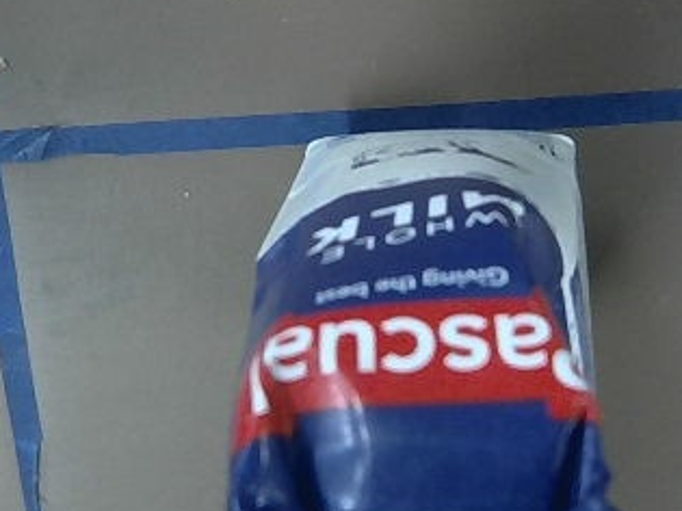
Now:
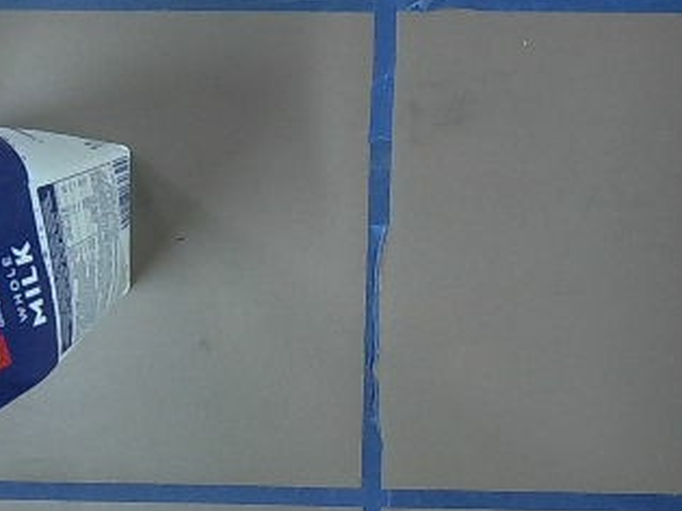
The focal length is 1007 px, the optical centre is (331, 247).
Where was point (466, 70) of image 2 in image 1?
[111, 235]
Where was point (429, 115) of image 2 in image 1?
[70, 298]
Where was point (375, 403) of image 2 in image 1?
out of view
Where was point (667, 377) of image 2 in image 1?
out of view
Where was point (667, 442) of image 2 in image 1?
out of view
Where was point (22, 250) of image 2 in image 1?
out of view
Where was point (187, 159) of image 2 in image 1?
out of view
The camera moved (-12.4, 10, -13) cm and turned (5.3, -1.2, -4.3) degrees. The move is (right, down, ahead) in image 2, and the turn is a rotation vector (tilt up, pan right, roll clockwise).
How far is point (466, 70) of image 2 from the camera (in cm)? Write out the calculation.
Match in image 1: (111, 235)
Lens distortion: small
With the camera's turn undone = (111, 235) rotated by (-5.3, 1.2, 4.3) degrees = (131, 312)
Parallax in x = 131 − 466 = -335 px
Pixels from centre = 131 − 331 = -200 px
Depth = (focal length × move right − pixels from centre × move ahead) ÷ parallax = (1007 × (-12.4) − (-200) × (-13)) ÷ (-335) = (-12486.8 − 2600) ÷ (-335) = -15086.8 ÷ (-335) = 45.0 cm
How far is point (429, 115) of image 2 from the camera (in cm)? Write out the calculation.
Match in image 1: (70, 298)
Lens distortion: small
With the camera's turn undone = (70, 298) rotated by (-5.3, 1.2, 4.3) degrees = (84, 372)
Parallax in x = 84 − 429 = -345 px
Pixels from centre = 84 − 331 = -247 px
Depth = (focal length × move right − pixels from centre × move ahead) ÷ parallax = (1007 × (-12.4) − (-247) × (-13)) ÷ (-345) = (-12486.8 − 3211) ÷ (-345) = -15697.8 ÷ (-345) = 45.5 cm
